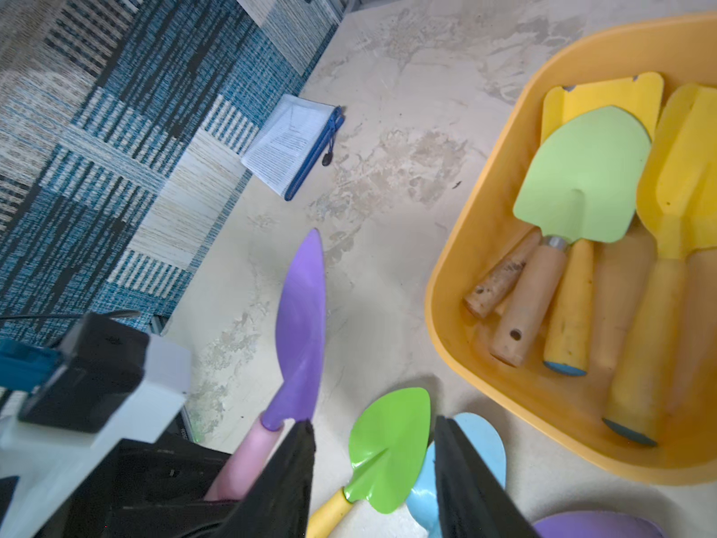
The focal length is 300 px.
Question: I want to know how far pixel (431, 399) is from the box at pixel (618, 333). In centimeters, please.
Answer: 14.4

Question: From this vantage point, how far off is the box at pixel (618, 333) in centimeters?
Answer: 19.5

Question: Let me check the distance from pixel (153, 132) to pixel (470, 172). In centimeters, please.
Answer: 55.6

